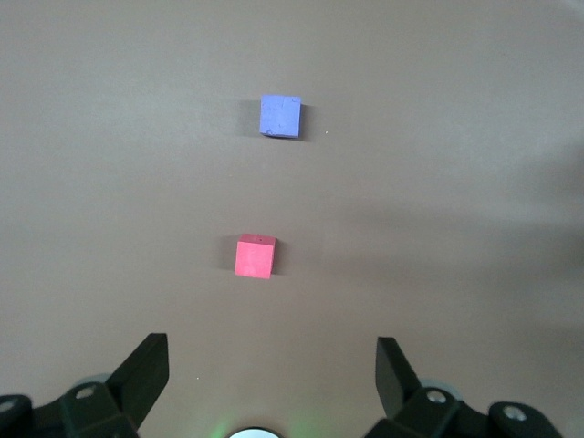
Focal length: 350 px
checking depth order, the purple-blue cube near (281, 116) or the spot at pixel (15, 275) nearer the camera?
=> the purple-blue cube near (281, 116)
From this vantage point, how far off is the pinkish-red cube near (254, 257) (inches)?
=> 23.3in
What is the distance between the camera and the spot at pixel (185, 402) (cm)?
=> 70.5cm
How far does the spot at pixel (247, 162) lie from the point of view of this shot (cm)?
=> 62.3cm
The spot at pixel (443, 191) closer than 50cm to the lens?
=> no
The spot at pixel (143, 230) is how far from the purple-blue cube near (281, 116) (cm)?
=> 32.6cm
